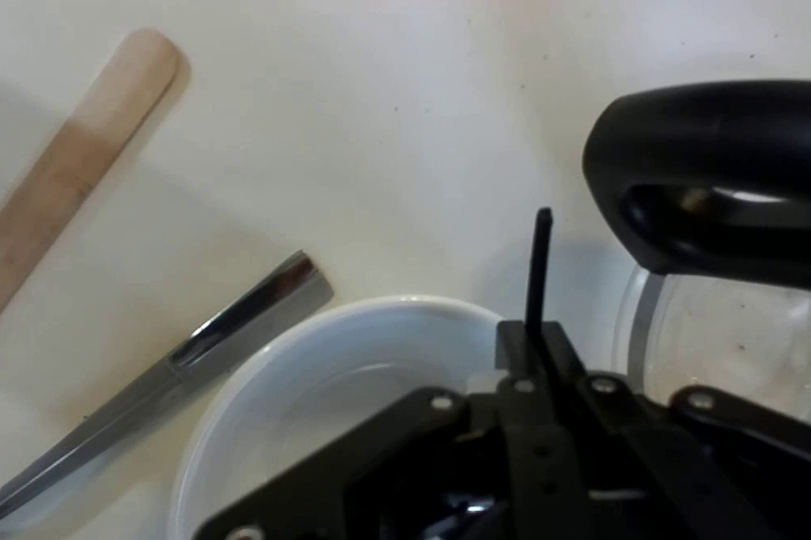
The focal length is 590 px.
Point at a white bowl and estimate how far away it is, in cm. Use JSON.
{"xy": [291, 419], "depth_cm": 19.8}
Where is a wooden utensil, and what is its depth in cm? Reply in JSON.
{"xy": [41, 210], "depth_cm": 16.8}
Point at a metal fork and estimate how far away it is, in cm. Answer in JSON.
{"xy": [130, 410], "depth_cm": 17.9}
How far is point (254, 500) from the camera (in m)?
0.093
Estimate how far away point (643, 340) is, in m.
0.231
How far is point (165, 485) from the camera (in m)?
0.189
